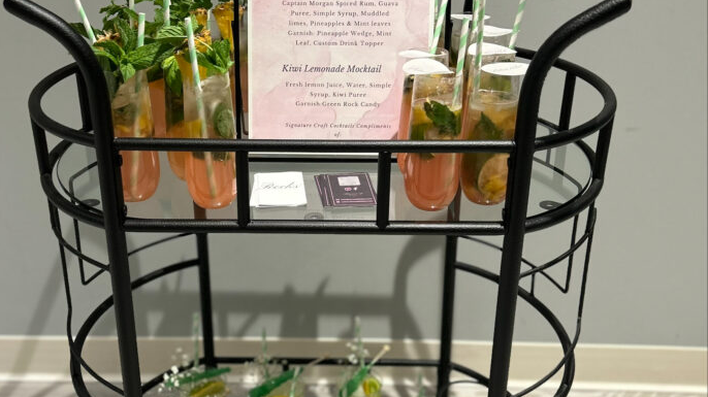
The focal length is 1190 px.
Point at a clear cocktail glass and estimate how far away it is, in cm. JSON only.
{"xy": [430, 128], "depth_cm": 128.7}
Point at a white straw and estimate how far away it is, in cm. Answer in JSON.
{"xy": [441, 12], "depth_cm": 131.1}
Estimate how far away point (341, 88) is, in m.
1.35
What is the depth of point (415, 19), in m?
1.35
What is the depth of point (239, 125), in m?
1.39
